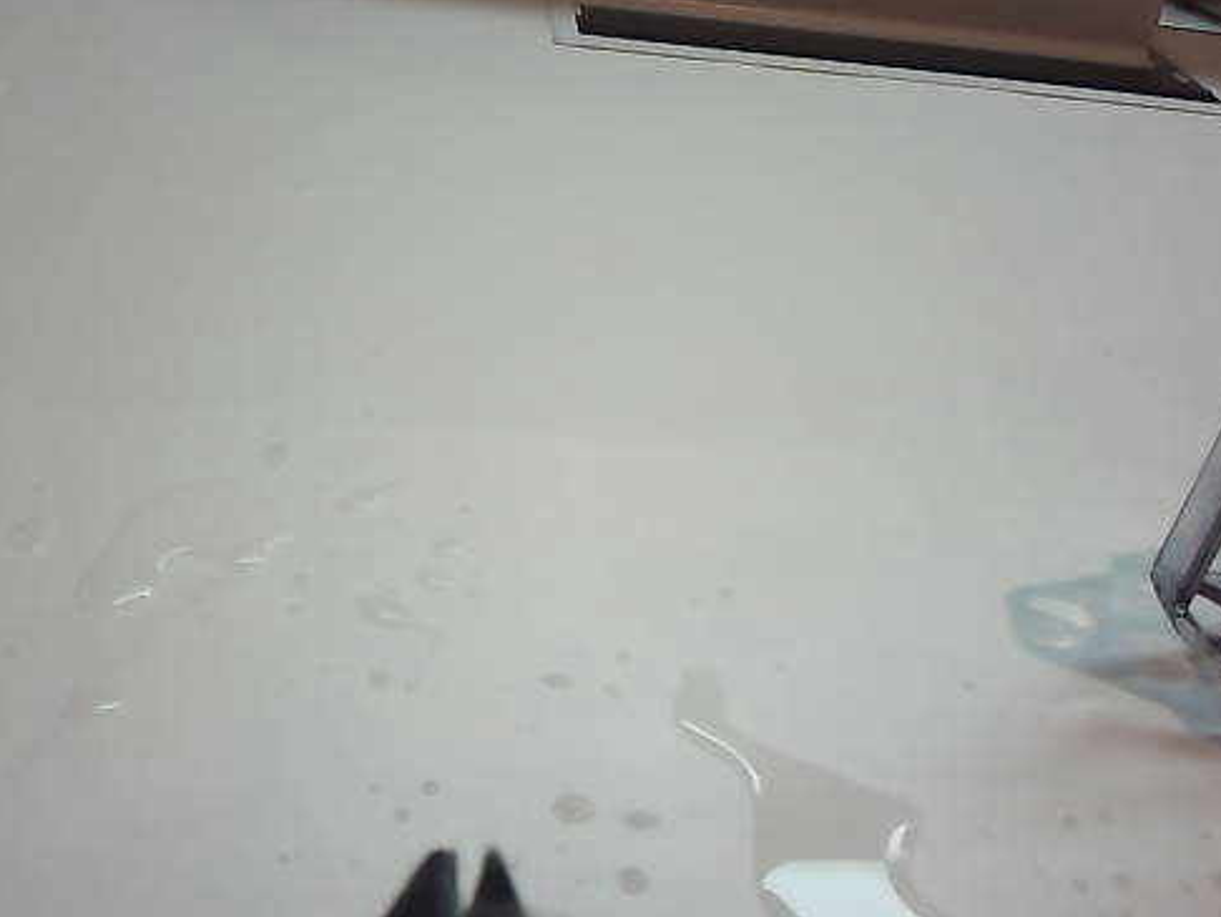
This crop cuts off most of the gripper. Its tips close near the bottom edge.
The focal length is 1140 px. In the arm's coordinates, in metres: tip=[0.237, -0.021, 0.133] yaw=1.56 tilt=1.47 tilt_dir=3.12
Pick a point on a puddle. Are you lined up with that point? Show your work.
Puddle: at (845, 855)
Where the gripper would land, going straight down: below the picture
Gap right in the picture ≈ 0.078 m
Gap up in the picture ≈ 0.091 m
Picture right, in the arm's axes = (cos(yaw), sin(yaw)) = (cos(1.56), sin(1.56)) = (0.011, 1.000)
Picture up, in the arm's axes = (-sin(yaw), cos(yaw)) = (-1.000, 0.011)
Move = gap right × picture right + gap up × picture up = 0.078 × (0.011, 1.000) + 0.091 × (-1.000, 0.011) = (-0.090, 0.079) m
Target = tip + move = (0.237, -0.021) + (-0.090, 0.079) = (0.147, 0.058) m
Distance to move = √((-0.090)² + 0.079²) = 0.120 m
Lined up (within 0.02 m)? 0.120 ≥ 0.02, so no
